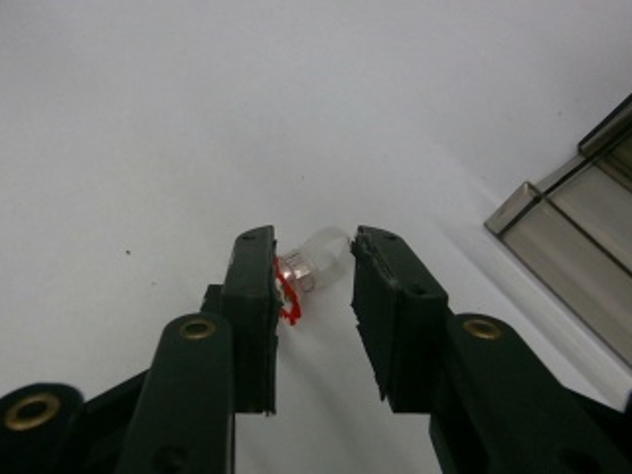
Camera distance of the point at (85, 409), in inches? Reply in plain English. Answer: The range from the camera to the point at (85, 409) is 2.3 inches.
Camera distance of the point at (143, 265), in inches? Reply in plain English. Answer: The range from the camera to the point at (143, 265) is 5.7 inches.
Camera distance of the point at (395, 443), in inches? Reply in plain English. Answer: The range from the camera to the point at (395, 443) is 5.1 inches.
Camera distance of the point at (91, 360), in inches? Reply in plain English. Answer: The range from the camera to the point at (91, 360) is 5.1 inches.
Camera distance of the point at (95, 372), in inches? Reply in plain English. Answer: The range from the camera to the point at (95, 372) is 5.0 inches.
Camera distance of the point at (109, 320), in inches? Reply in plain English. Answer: The range from the camera to the point at (109, 320) is 5.3 inches.
